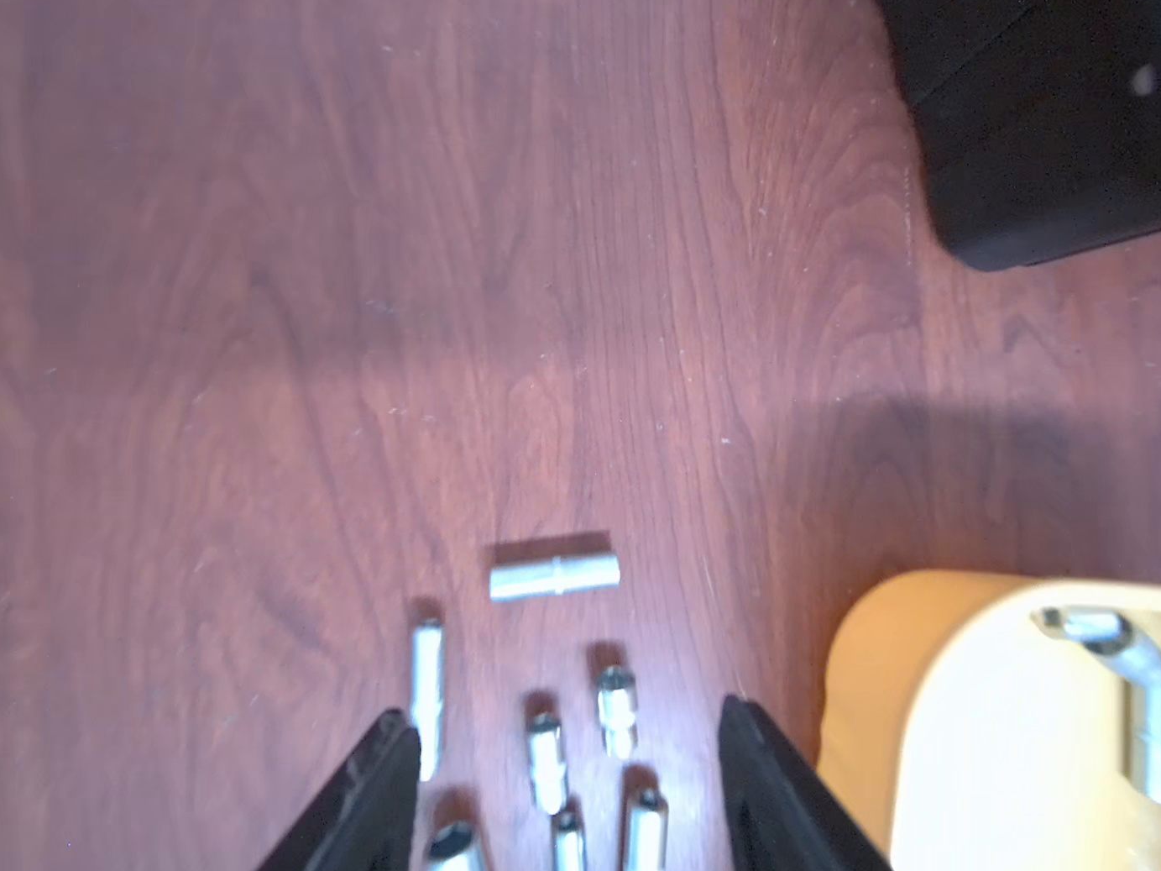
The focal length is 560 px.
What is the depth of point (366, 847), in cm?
6.9
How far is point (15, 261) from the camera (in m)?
0.204
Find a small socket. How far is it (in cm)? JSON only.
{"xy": [428, 634], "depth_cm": 20.1}
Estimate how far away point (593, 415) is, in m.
0.216
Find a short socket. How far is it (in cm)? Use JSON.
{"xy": [618, 697], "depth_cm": 20.0}
